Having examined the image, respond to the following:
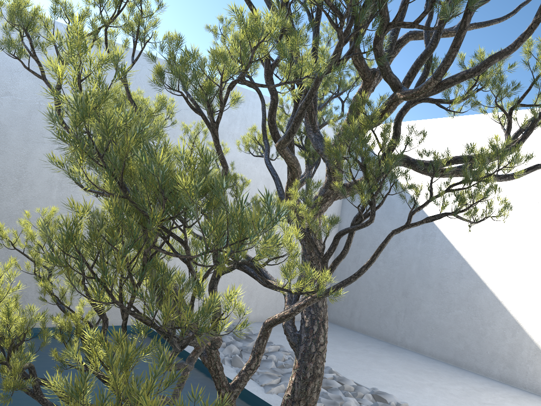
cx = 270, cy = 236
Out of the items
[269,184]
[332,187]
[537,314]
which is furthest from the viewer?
[269,184]

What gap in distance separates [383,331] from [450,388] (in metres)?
1.64

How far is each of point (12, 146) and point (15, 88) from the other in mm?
492

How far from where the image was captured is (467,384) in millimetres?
4426

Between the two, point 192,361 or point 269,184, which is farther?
point 269,184

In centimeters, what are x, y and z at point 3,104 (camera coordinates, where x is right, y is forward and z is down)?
(-226, 395, -112)

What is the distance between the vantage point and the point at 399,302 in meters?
5.70

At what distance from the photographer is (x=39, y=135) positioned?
13.6ft

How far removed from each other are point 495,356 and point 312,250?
11.0 ft

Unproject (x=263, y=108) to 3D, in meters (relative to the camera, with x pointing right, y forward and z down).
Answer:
(-0.04, 2.63, -0.73)

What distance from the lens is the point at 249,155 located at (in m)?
5.54

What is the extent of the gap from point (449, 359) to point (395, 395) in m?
1.61

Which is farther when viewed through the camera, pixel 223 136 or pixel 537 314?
pixel 223 136

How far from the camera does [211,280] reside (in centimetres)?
150

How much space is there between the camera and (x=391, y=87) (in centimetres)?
168

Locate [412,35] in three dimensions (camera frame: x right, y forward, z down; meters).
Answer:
(0.62, 2.06, -0.89)

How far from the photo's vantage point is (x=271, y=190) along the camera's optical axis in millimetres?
5796

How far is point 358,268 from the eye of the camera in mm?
6243

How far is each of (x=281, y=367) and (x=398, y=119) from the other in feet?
9.11

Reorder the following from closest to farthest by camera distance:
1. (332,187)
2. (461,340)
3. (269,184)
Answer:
(332,187), (461,340), (269,184)

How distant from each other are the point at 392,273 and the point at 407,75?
425cm

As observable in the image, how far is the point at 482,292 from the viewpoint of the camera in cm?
491

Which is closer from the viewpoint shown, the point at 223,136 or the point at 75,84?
the point at 75,84
